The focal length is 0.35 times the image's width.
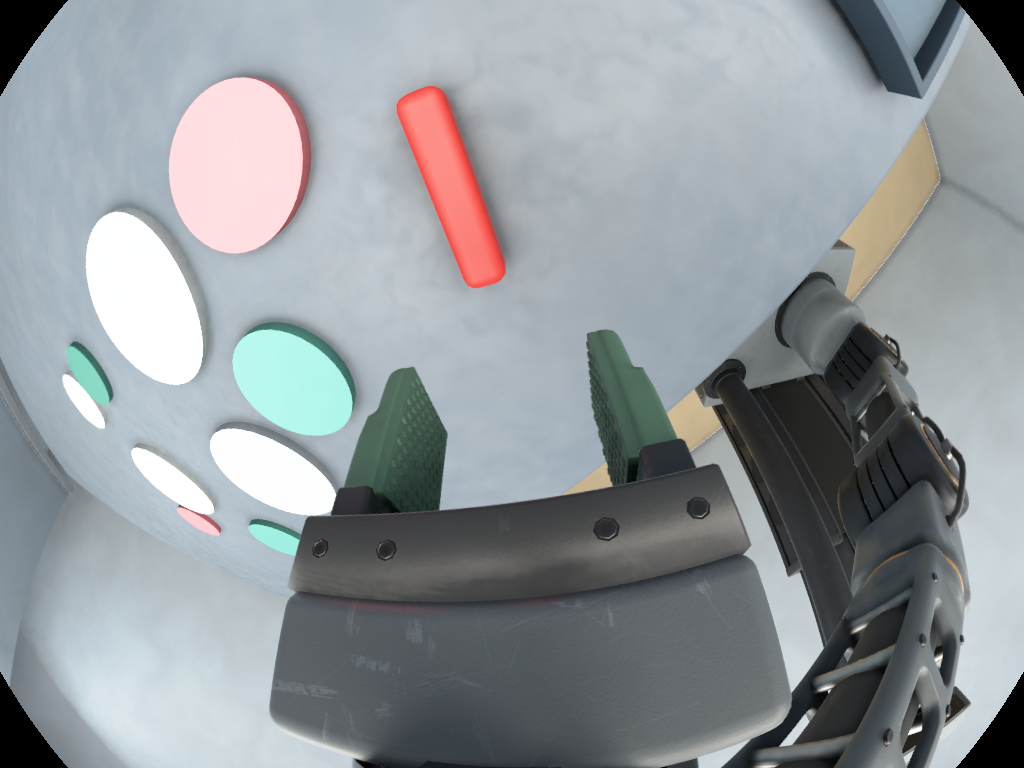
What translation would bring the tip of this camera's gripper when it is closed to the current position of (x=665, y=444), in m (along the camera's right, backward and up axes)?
(0.036, 0.057, -0.012)

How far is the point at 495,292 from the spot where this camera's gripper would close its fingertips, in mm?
113

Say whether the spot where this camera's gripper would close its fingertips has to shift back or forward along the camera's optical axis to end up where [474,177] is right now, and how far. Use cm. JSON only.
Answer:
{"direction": "forward", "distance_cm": 3.1}

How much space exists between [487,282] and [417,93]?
0.113 m

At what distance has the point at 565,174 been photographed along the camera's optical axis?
17.6 centimetres

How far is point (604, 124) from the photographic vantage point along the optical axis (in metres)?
0.155

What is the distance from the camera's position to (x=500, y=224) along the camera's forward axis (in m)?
0.196

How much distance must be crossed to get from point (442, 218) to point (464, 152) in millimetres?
38

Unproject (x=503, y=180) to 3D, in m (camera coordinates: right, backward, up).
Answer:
(-0.005, -0.178, 0.115)

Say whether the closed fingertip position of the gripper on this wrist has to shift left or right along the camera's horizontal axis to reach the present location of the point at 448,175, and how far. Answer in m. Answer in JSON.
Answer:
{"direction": "left", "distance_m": 0.031}

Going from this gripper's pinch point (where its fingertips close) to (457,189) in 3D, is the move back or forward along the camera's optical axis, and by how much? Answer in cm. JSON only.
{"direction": "forward", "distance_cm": 2.8}

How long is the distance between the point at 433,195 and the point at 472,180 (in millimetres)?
22

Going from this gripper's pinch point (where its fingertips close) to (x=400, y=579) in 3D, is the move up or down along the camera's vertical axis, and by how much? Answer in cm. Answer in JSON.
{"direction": "down", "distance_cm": 3.5}

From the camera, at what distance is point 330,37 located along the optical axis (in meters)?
0.108

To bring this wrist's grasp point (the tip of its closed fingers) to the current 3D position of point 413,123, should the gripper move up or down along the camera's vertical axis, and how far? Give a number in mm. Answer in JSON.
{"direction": "up", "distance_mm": 128}

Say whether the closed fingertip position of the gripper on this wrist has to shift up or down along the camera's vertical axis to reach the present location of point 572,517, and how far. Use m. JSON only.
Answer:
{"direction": "down", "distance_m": 0.023}

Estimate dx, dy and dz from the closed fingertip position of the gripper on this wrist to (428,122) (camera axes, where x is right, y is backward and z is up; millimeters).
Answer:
(-39, -4, 128)

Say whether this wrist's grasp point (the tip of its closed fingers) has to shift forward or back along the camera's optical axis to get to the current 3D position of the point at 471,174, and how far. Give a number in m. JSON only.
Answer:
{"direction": "forward", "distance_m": 0.027}

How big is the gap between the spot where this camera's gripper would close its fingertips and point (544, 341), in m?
0.128

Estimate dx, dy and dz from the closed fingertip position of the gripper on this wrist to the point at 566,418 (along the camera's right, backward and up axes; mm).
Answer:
(49, -176, -29)
